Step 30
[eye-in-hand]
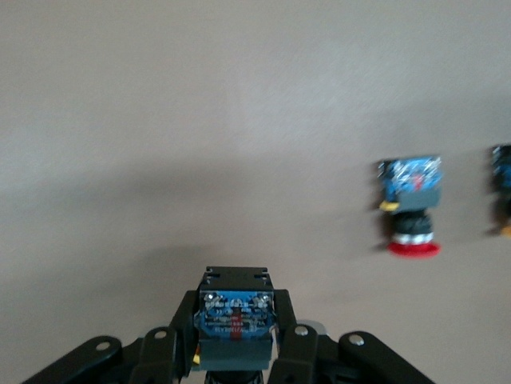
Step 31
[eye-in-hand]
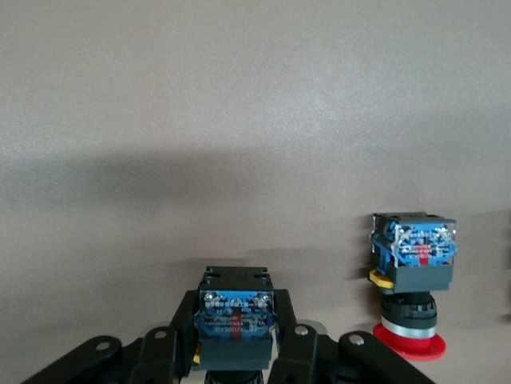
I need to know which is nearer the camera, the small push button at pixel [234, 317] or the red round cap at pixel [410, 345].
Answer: the small push button
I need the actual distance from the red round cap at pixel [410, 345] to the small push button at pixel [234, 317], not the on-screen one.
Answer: 4.1 in
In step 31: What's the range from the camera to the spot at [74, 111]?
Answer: 6.4 in
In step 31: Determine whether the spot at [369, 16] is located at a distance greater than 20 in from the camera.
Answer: no
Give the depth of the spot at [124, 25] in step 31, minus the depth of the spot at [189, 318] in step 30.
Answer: 1.0 in
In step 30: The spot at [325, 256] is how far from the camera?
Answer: 10.3 in
